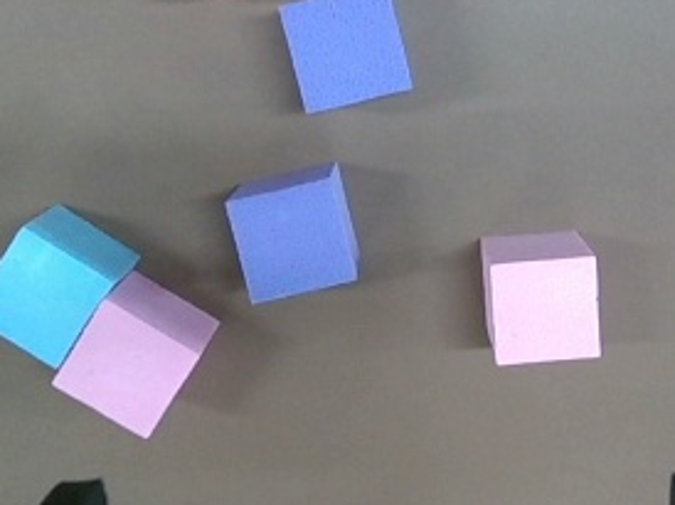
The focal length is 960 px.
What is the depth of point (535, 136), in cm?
58.8
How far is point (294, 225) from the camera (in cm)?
53.1
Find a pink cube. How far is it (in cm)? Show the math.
Pixel: (538, 277)
Opposite edges: (537, 236), (546, 361)
Size in the image = sqrt((546 - 537)^2 + (361 - 236)^2) = 125 px
Actual size: about 7.4 cm
Distance from the camera = focal length * actual size / size in the image = 960 * 7.4 / 125 = 56.8 cm
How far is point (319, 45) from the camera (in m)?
0.516
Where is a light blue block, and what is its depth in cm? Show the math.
Pixel: (62, 264)
Opposite edges: (16, 342), (92, 224)
Size in the image = sqrt((92 - 16)^2 + (342 - 224)^2) = 140 px
Actual size: about 7.9 cm
Distance from the camera = focal length * actual size / size in the image = 960 * 7.9 / 140 = 54.2 cm
